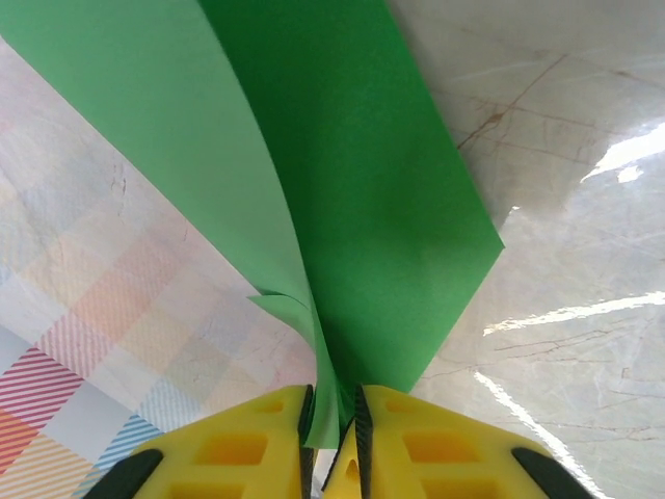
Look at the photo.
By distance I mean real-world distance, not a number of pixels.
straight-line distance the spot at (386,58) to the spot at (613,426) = 0.13 m
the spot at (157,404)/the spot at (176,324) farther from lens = The spot at (157,404)
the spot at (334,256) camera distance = 0.12 m
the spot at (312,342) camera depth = 0.17 m
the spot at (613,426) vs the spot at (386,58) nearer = The spot at (386,58)
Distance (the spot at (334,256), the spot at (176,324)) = 0.15 m
